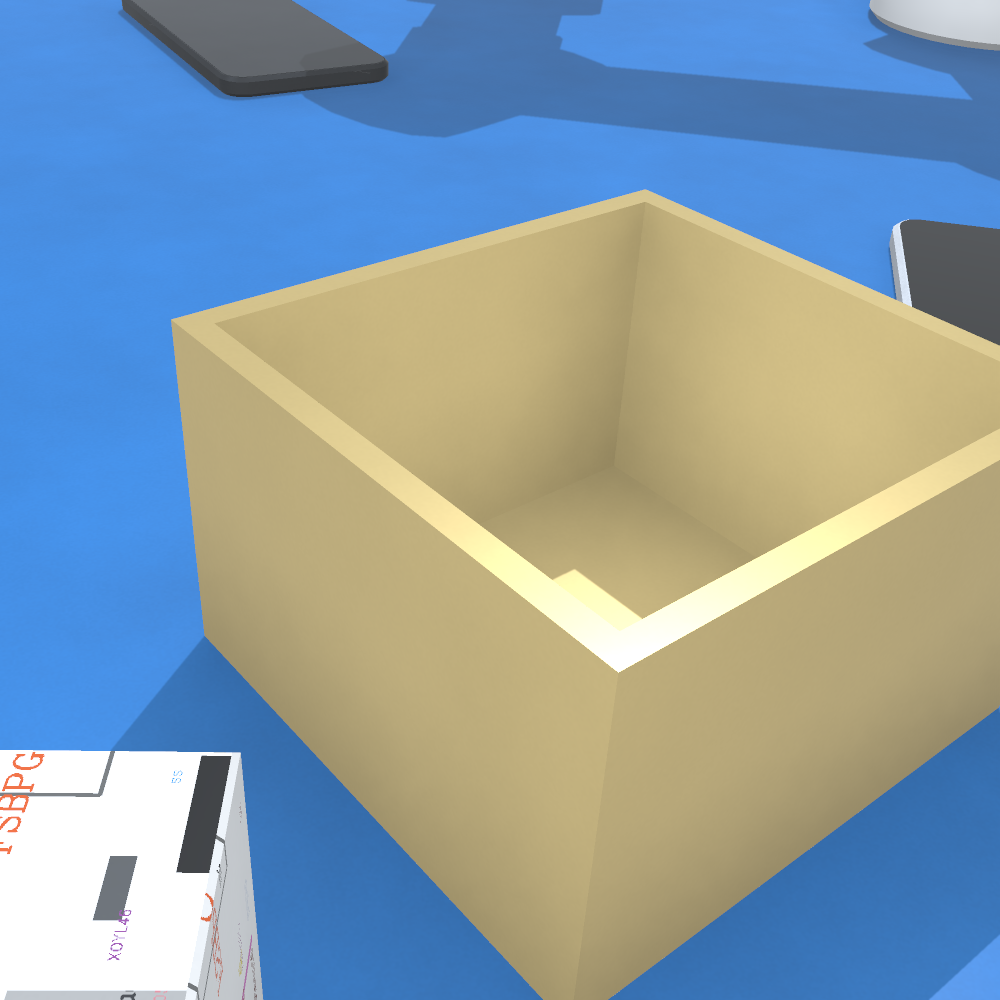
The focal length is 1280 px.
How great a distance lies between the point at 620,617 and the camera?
0.843ft

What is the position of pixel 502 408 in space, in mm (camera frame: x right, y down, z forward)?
(1, -19, 268)

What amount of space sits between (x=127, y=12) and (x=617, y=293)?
0.449 m

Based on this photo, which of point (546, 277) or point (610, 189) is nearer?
point (546, 277)

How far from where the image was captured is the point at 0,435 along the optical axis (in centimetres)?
30.7

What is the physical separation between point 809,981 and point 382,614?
85 millimetres

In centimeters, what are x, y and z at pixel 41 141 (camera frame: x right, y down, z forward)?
(-17.1, -13.3, 47.4)

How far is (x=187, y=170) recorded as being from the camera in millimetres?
457

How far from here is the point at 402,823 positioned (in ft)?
0.677

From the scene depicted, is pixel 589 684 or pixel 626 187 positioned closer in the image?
pixel 589 684

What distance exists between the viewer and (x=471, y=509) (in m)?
0.277

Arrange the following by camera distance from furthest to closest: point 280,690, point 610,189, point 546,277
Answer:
point 610,189 → point 546,277 → point 280,690

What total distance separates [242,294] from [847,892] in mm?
249

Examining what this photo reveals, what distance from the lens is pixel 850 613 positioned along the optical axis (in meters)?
0.179

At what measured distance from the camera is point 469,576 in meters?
0.164

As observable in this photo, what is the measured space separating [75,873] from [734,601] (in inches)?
3.20

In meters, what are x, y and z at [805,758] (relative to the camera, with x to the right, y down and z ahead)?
(0.046, 0.039, 0.194)

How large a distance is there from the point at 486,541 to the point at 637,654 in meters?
0.027

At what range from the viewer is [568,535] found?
0.279 m

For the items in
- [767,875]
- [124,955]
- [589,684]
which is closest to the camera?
[124,955]

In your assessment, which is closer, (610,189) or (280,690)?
(280,690)

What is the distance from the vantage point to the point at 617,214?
0.263 meters

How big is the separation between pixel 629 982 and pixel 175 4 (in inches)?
21.85
